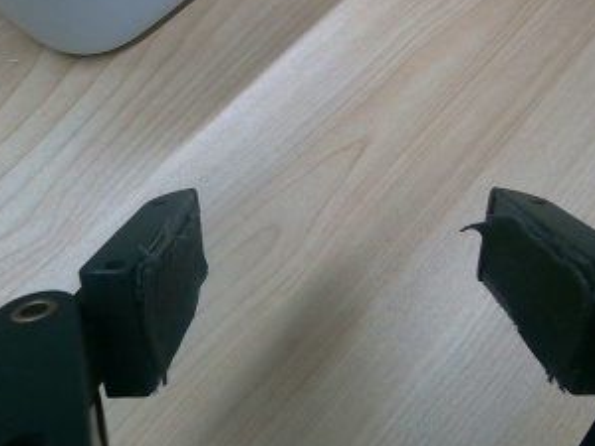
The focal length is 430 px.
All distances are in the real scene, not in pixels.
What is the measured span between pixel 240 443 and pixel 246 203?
0.081m

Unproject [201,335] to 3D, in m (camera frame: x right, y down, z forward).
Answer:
(-0.032, 0.038, 0.146)

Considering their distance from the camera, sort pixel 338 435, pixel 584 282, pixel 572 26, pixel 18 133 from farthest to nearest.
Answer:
pixel 572 26 → pixel 18 133 → pixel 338 435 → pixel 584 282

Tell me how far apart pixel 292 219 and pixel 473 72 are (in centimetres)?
10.0

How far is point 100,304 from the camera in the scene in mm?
73

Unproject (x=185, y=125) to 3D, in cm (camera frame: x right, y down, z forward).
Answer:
(-4.3, -3.7, 16.7)

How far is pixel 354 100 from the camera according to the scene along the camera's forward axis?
0.566ft

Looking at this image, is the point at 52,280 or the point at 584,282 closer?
the point at 584,282

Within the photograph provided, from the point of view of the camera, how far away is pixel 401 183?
0.164 metres

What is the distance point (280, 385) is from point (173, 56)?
0.435 ft

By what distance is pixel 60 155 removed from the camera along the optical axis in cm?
16.1

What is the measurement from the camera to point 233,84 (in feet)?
0.565

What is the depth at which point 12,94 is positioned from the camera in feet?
0.548

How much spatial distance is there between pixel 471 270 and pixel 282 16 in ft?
0.422

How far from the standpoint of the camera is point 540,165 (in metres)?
0.168

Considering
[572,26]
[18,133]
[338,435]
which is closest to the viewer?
[338,435]

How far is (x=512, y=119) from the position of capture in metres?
0.173

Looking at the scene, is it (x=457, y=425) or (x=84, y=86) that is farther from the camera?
(x=84, y=86)

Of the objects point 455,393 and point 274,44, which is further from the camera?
point 274,44

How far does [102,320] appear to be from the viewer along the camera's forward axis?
0.241 feet

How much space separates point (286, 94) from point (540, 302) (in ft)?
0.407

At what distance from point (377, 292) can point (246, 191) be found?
60 mm

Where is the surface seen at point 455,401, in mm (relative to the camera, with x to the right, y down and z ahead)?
(53, 60, 143)
